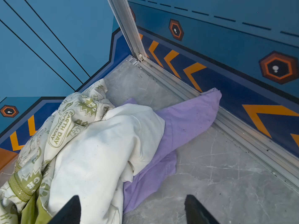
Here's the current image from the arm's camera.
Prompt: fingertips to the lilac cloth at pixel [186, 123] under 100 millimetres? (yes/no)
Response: no

